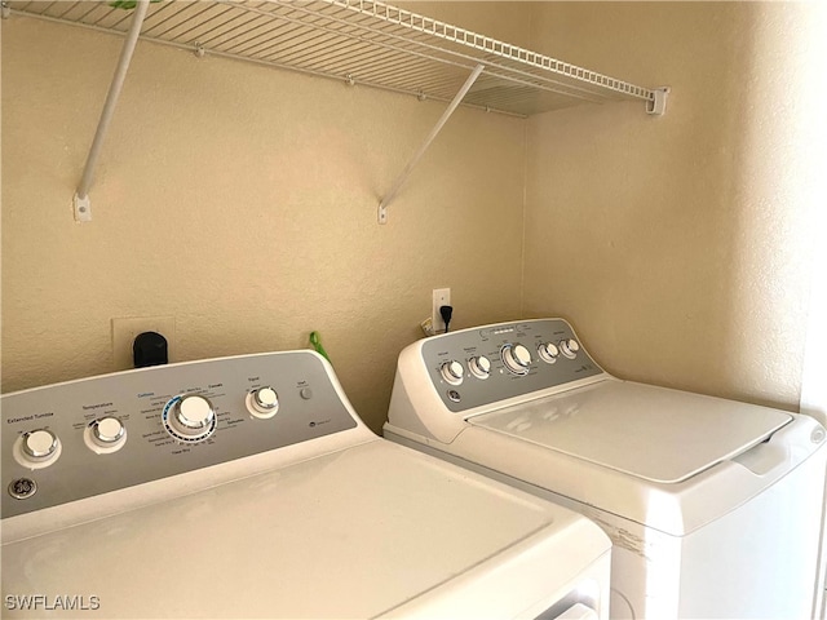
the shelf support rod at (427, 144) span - 0.4 metres
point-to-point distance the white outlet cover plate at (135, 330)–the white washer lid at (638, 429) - 1.0 metres
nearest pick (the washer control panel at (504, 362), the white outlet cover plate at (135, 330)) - the white outlet cover plate
